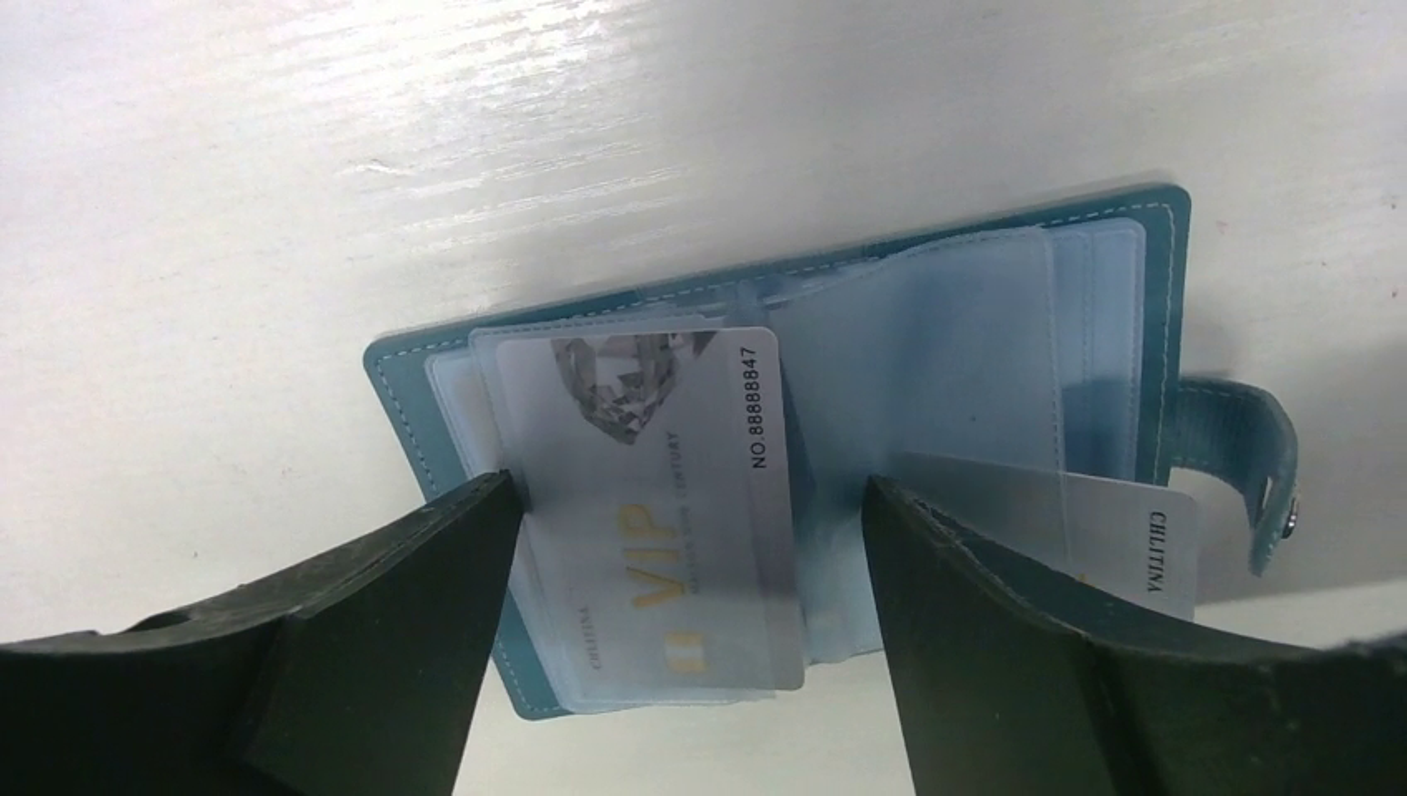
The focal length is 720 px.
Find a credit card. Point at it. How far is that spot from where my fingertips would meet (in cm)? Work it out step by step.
Where the fingertips would meet: pixel (690, 486), depth ≈ 14.9 cm
Credit card: pixel (637, 415), depth ≈ 13.7 cm
Forward = object depth - fingertip depth = 13.7 - 14.9 = -1.2 cm
Right of the fingertips ≈ -1.0 cm
Down from the fingertips ≈ -1.5 cm
Straight-line distance = sqrt(forward^2 + right^2 + down^2) = sqrt((-1.2)^2 + (-1.0)^2 + (-1.5)^2) = 2.2 cm
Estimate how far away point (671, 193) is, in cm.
13.4
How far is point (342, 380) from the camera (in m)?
0.15
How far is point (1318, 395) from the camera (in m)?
0.15
